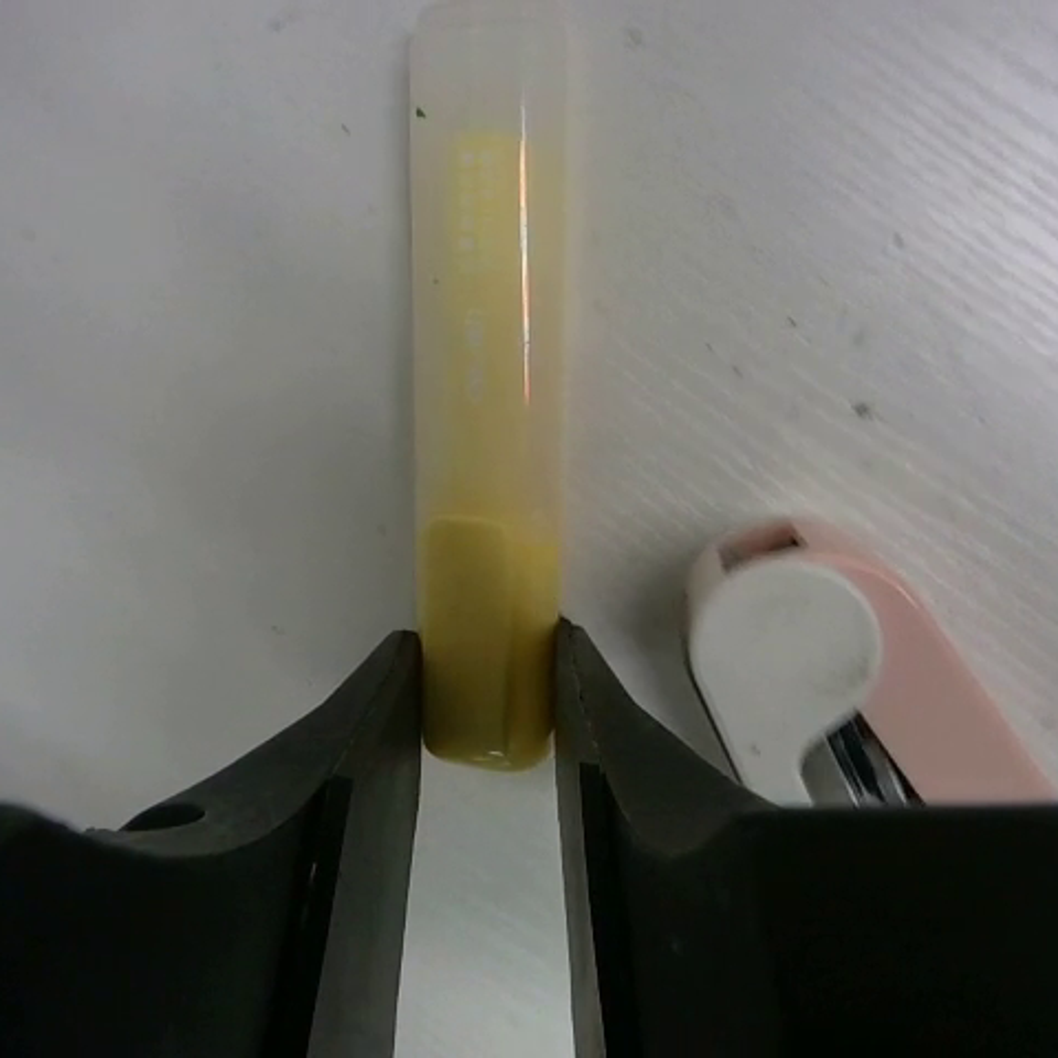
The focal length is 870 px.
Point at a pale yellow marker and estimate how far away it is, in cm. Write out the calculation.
Location: (486, 56)
Edges: (415, 384), (563, 384)
Size in the image = 563 - 415 = 148 px
Physical size ≈ 2.4 cm
Distance = focal length × physical size / size in the image = 870 × 2.4 / 148 = 14.1 cm
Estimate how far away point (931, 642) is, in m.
0.12
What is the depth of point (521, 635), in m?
0.14
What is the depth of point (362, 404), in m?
0.15
